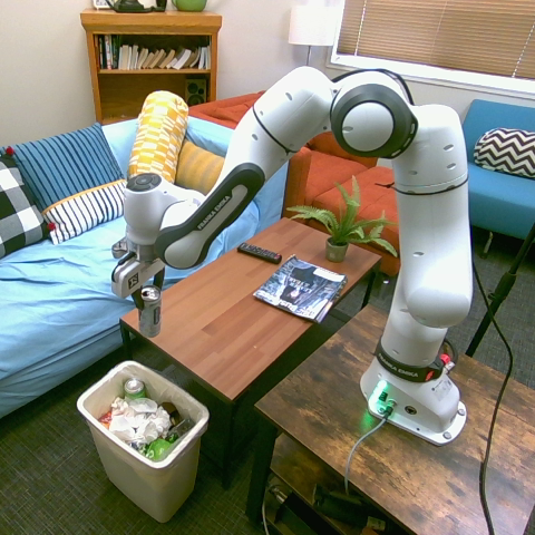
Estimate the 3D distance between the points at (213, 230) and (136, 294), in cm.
31.9
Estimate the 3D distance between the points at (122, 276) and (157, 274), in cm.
14.5
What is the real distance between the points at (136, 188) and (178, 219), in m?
0.101
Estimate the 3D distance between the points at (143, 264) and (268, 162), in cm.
36.7
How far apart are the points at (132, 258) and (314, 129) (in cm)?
44.7
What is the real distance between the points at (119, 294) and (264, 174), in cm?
41.2
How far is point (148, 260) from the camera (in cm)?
94.7
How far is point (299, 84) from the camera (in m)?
0.689
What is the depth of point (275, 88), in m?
0.718
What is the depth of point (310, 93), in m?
0.685
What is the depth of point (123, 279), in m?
0.929
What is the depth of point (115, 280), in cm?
93.1
